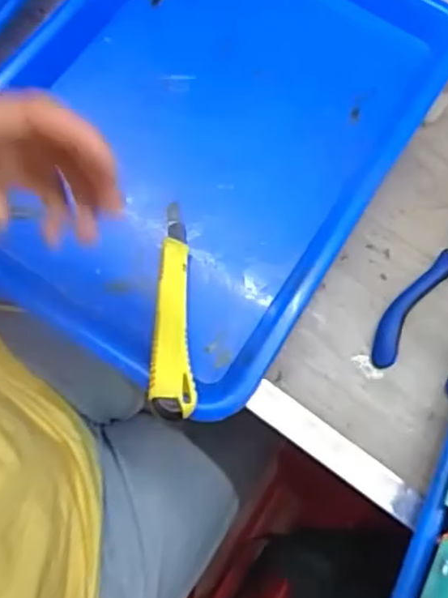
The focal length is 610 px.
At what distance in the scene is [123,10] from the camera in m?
0.451

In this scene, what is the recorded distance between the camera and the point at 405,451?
0.368 metres

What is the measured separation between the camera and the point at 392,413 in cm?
37.5

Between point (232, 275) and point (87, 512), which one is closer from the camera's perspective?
point (232, 275)

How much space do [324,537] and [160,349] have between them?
391mm

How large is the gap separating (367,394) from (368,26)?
27.0cm

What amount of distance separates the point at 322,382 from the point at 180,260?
117mm

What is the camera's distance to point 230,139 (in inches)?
16.77

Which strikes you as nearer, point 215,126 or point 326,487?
point 215,126

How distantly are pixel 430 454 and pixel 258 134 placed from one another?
0.239 m

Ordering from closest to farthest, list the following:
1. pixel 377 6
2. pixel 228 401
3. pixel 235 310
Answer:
pixel 228 401
pixel 235 310
pixel 377 6

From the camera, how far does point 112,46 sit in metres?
0.445

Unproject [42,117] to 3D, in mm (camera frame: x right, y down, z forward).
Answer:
(-72, -73, 248)

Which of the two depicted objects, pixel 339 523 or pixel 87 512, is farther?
pixel 339 523

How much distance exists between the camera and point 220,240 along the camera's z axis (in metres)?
0.412

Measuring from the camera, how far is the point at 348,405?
1.243ft

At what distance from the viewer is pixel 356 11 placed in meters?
0.439

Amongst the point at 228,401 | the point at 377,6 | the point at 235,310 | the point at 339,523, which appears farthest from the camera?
the point at 339,523

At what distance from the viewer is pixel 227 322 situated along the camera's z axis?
391 mm

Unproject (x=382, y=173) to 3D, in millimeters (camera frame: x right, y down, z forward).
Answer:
(111, -88, 416)

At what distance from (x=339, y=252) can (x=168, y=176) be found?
128mm

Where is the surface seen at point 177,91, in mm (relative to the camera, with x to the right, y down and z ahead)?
(-34, -149, 433)

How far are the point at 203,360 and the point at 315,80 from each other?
218 mm
